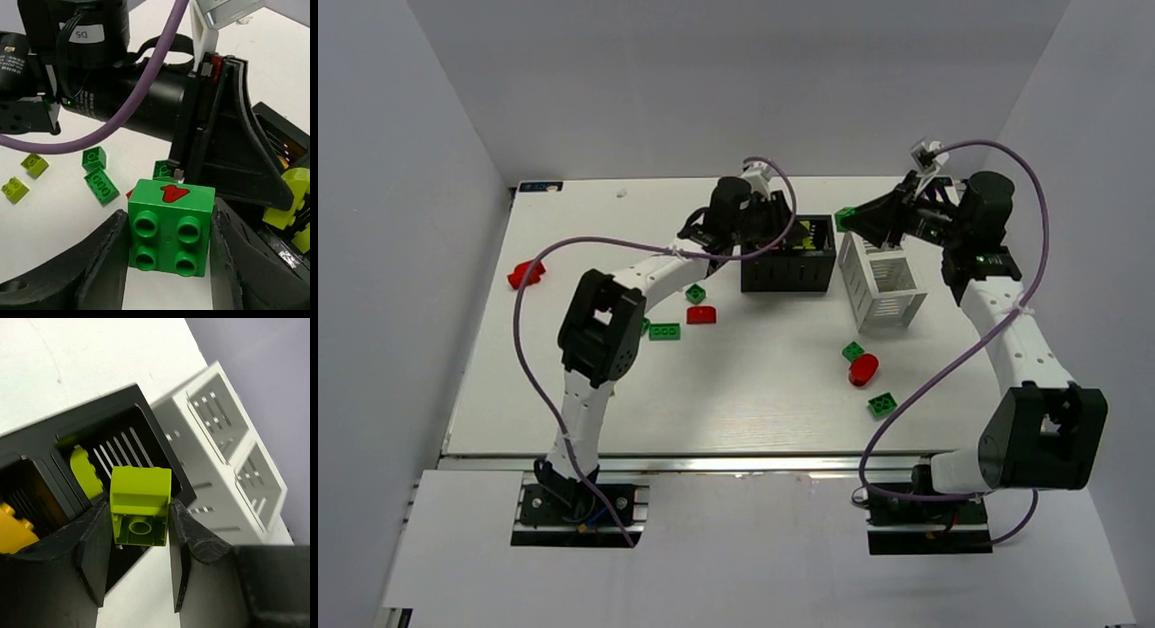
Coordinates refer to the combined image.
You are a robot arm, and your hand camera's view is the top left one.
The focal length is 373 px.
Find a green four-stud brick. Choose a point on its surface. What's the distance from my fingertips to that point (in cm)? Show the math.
Where the fingertips would meet: pixel (170, 219), depth ≈ 14.9 cm
Green four-stud brick: pixel (172, 229), depth ≈ 13.8 cm
Forward = object depth − fingertip depth = 13.8 − 14.9 = -1.1 cm
Right of the fingertips ≈ 0.1 cm
Down from the fingertips ≈ 0.3 cm
Total distance = √(forward² + right² + down²) = √((-1.1)² + 0.1² + 0.3²) = 1.1 cm
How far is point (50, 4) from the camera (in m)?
0.234
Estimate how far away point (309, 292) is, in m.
0.072
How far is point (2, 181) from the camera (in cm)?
66.0
